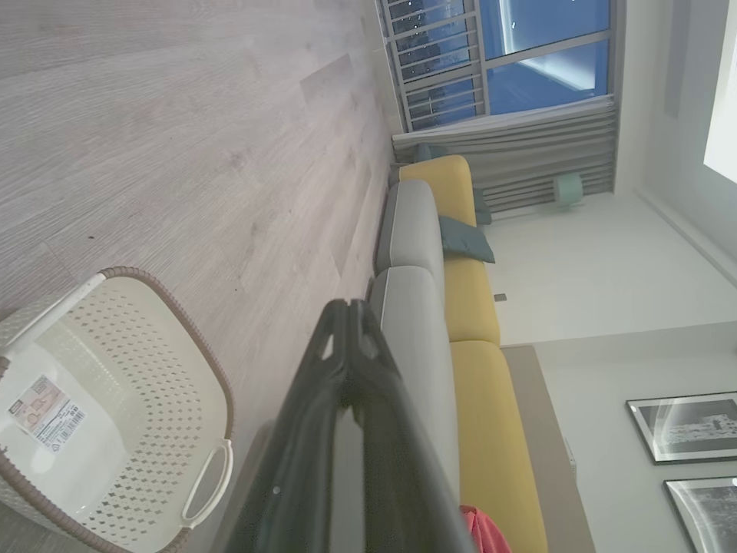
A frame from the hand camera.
<question>what depth is the basket at x=176, y=309 at
A. 72cm
B. 31cm
C. 47cm</question>
<answer>C.</answer>
<question>The basket at x=176, y=309 is how far from the seat at x=409, y=331?
A. 71cm
B. 127cm
C. 39cm
D. 227cm</question>
<answer>B.</answer>
<question>Please estimate how far the spot at pixel x=708, y=263 lies from the spot at pixel x=551, y=49.
A. 149cm
B. 243cm</question>
<answer>B.</answer>
